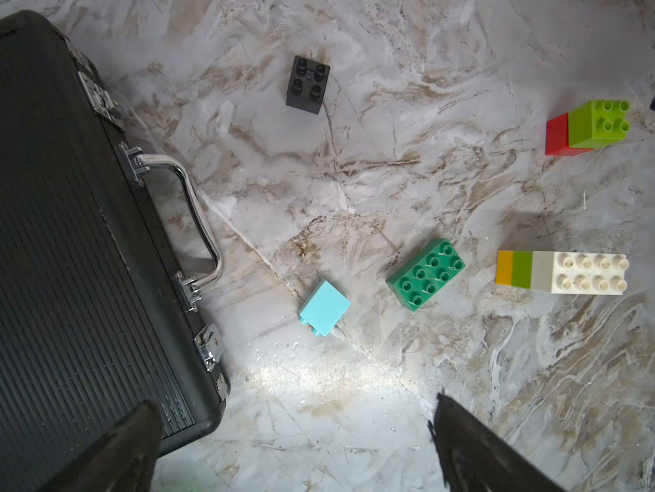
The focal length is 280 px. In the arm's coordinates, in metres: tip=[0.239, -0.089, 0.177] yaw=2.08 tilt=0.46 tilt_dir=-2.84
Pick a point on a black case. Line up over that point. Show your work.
Black case: pixel (57, 330)
Going straight down, the gripper lands at: (278, 308)
Error right in the image ≈ -0.154 m
Error up in the image ≈ 0.001 m
Image right, in the arm's axes = (cos(yaw), sin(yaw)) = (cos(2.08), sin(2.08)) = (-0.487, 0.873)
Image up, in the arm's axes = (-sin(yaw), cos(yaw)) = (-0.873, -0.487)
Move = error right × image right + error up × image up = -0.154 × (-0.487, 0.873) + 0.001 × (-0.873, -0.487) = (0.074, -0.135) m
Target = tip + move = (0.239, -0.089) + (0.074, -0.135) = (0.313, -0.224) m
Distance to move = √(0.074² + (-0.135)²) = 0.154 m
Lined up to begin with (within 0.02 m)? 0.154 ≥ 0.02, so no
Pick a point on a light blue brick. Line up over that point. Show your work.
Light blue brick: pixel (327, 304)
Going straight down, the gripper lands at: (278, 308)
Error right in the image ≈ 0.044 m
Error up in the image ≈ 0.005 m
Image right, in the arm's axes = (cos(yaw), sin(yaw)) = (cos(2.08), sin(2.08)) = (-0.487, 0.873)
Image up, in the arm's axes = (-sin(yaw), cos(yaw)) = (-0.873, -0.487)
Move = error right × image right + error up × image up = 0.044 × (-0.487, 0.873) + 0.005 × (-0.873, -0.487) = (-0.026, 0.036) m
Target = tip + move = (0.239, -0.089) + (-0.026, 0.036) = (0.213, -0.053) m
Distance to move = √((-0.026)² + 0.036²) = 0.044 m
Lined up to begin with (within 0.02 m)? 0.044 ≥ 0.02, so no
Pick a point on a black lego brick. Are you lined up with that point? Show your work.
Black lego brick: pixel (308, 80)
Going straight down, the gripper lands at: (278, 308)
Error right in the image ≈ 0.025 m
Error up in the image ≈ 0.189 m
Image right, in the arm's axes = (cos(yaw), sin(yaw)) = (cos(2.08), sin(2.08)) = (-0.487, 0.873)
Image up, in the arm's axes = (-sin(yaw), cos(yaw)) = (-0.873, -0.487)
Move = error right × image right + error up × image up = 0.025 × (-0.487, 0.873) + 0.189 × (-0.873, -0.487) = (-0.177, -0.070) m
Target = tip + move = (0.239, -0.089) + (-0.177, -0.070) = (0.062, -0.159) m
Distance to move = √((-0.177)² + (-0.070)²) = 0.190 m
Lined up (within 0.02 m)? 0.190 ≥ 0.02, so no
